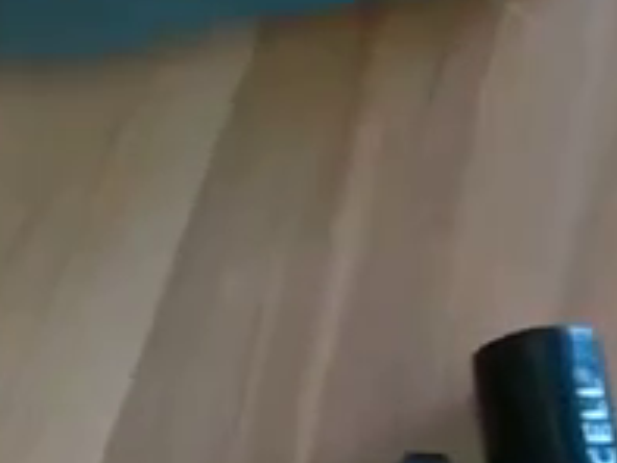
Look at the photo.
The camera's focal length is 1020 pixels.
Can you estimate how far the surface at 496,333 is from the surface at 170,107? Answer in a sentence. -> The estimated distance from the surface at 496,333 to the surface at 170,107 is 4.2 cm.
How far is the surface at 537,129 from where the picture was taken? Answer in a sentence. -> The surface at 537,129 lies at roughly 10.2 cm from the camera.
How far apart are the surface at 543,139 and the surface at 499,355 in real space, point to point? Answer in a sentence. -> The straight-line distance between the surface at 543,139 and the surface at 499,355 is 2.5 cm.
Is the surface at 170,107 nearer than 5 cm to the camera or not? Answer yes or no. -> no
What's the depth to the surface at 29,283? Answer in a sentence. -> The surface at 29,283 appears at a camera distance of 10.7 cm.
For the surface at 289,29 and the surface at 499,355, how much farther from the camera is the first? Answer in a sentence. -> Behind the surface at 499,355, at a greater camera distance, sits the surface at 289,29, by 2.2 cm.
